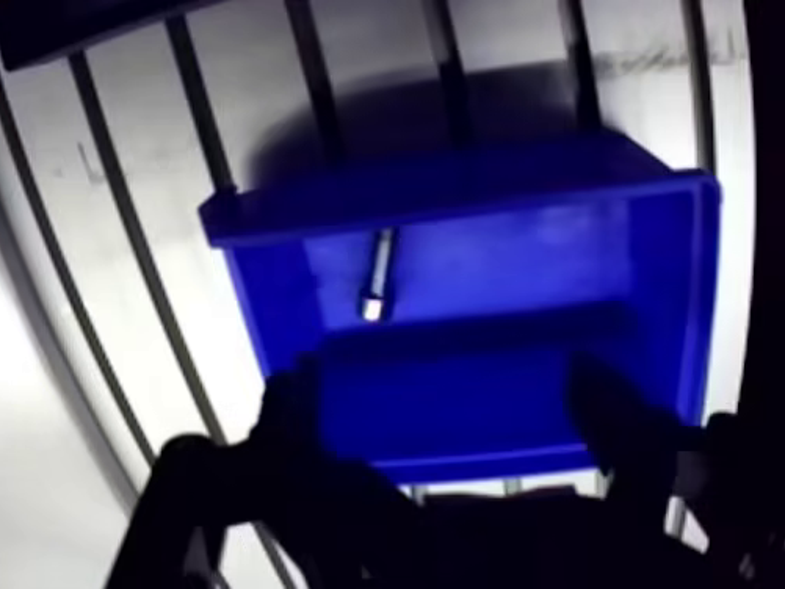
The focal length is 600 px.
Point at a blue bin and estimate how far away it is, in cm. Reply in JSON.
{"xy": [553, 265], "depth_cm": 23.8}
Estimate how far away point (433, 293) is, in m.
0.25
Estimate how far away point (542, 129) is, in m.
0.21
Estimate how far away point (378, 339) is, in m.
0.27
